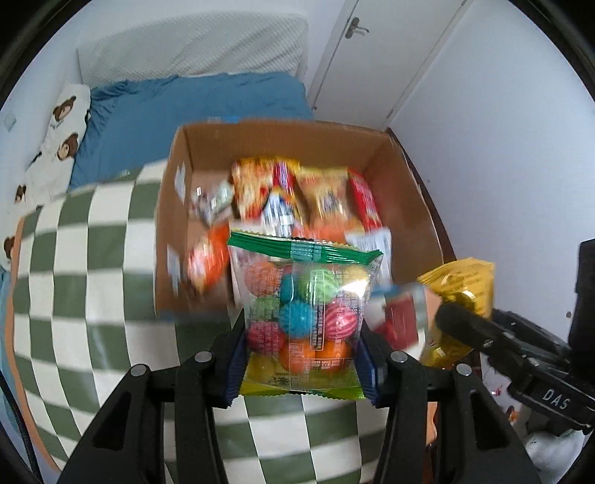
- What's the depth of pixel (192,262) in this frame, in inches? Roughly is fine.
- 9 inches
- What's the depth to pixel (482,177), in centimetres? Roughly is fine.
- 114 centimetres
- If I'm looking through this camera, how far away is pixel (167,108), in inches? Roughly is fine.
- 32 inches
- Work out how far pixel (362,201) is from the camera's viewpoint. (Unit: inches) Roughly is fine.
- 14 inches
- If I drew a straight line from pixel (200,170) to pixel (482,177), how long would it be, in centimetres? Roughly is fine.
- 168 centimetres
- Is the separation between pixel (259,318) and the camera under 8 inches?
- yes
